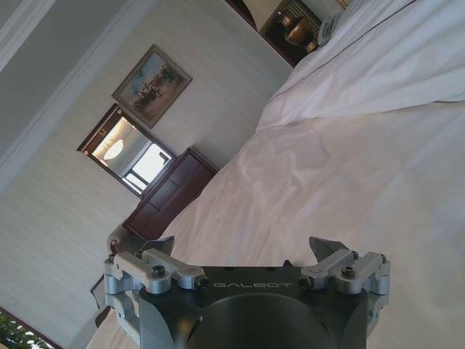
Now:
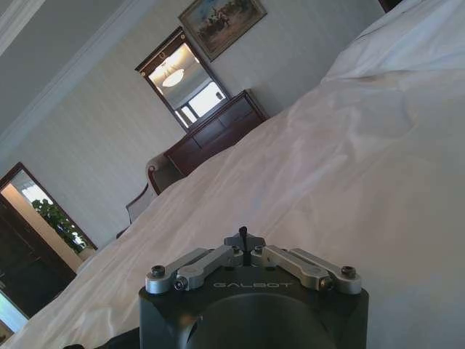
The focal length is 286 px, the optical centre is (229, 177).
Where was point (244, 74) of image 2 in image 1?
[184, 134]
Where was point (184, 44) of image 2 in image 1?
[122, 118]
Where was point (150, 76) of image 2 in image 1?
[93, 153]
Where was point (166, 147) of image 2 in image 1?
[123, 218]
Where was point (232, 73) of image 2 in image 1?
[173, 135]
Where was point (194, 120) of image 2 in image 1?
[143, 185]
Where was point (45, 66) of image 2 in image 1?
out of view
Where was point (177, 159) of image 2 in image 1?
[138, 227]
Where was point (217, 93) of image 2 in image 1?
[161, 155]
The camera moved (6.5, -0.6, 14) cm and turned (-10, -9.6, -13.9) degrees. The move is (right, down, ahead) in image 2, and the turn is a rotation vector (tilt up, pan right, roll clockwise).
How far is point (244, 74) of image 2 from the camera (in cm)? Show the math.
Same point in image 1: (184, 134)
Lens distortion: small
Corrected for the turn = (184, 134) rotated by (10, 9.6, 13.9) degrees = (249, 78)
Parallax in x = 249 - 244 = 5 px, too small to triangulate
Depth by eye ≈ 323.9 cm
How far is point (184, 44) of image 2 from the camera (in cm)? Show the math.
Same point in image 1: (122, 118)
Lens distortion: small
Corrected for the turn = (122, 118) rotated by (10, 9.6, 13.9) degrees = (192, 49)
Parallax in x = 192 - 184 = 8 px, too small to triangulate
Depth by eye ≈ 321.5 cm
